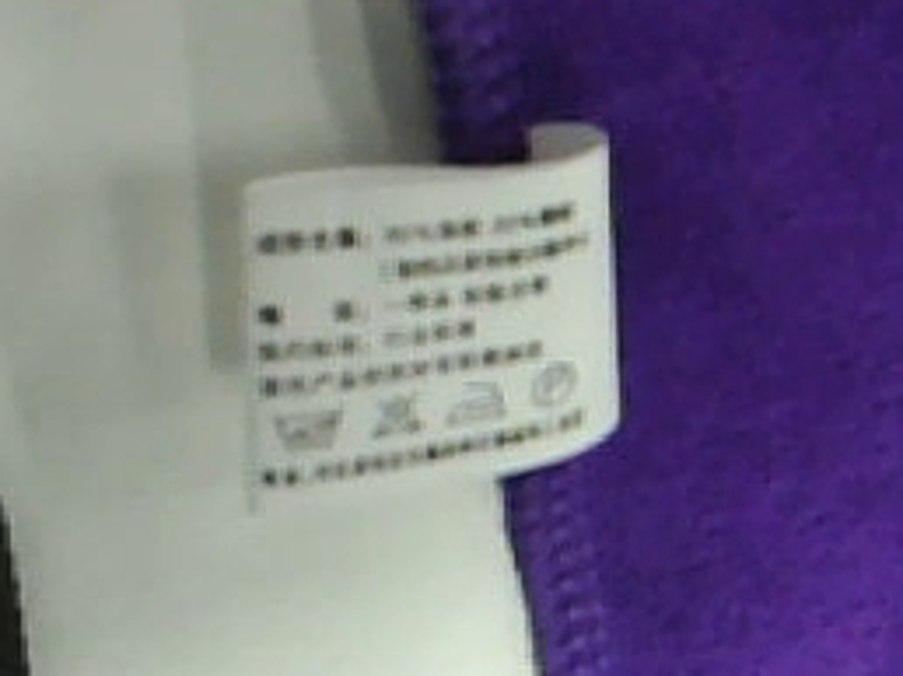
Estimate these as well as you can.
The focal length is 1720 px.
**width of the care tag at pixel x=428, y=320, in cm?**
2.7

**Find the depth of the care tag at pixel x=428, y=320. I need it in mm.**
119

